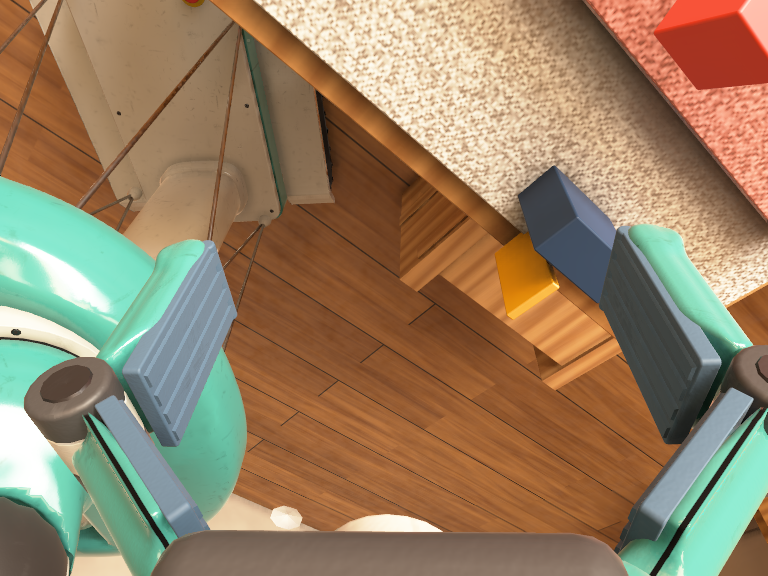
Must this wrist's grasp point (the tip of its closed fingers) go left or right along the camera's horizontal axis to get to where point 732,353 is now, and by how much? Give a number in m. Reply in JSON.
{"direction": "right", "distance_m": 0.054}

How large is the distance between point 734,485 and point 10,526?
0.34m

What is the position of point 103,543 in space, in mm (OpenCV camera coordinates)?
(-322, 293, 611)

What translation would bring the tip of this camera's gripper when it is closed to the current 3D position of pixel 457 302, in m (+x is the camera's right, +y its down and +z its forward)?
(0.214, 0.048, 1.468)

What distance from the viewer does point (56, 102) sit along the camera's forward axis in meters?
1.26

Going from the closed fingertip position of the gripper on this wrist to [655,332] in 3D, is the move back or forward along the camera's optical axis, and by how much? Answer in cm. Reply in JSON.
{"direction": "back", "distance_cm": 2.9}

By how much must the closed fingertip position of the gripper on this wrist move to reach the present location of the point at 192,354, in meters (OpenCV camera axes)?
(-0.050, 0.019, -0.017)

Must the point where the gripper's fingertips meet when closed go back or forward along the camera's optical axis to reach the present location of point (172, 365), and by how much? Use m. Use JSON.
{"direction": "back", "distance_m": 0.027}

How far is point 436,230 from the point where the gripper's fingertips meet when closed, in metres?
0.95

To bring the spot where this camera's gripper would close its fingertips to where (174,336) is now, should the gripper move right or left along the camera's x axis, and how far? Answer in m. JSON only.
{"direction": "left", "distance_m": 0.050}

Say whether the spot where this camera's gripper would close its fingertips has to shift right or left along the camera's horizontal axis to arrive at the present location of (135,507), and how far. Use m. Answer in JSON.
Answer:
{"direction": "left", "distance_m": 0.044}

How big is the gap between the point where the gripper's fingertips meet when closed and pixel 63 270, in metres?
0.33

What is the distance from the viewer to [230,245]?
1504mm

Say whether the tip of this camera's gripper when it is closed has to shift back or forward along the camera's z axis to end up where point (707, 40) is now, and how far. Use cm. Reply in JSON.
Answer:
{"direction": "forward", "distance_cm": 17.1}

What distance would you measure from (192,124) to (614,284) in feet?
3.52

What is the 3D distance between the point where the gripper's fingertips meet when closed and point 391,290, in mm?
1449

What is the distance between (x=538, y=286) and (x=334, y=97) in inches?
9.95

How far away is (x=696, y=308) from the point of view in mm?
99

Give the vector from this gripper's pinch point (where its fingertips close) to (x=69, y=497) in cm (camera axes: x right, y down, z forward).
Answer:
(-20.7, 13.8, 20.2)

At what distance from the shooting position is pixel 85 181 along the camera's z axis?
1.39 metres
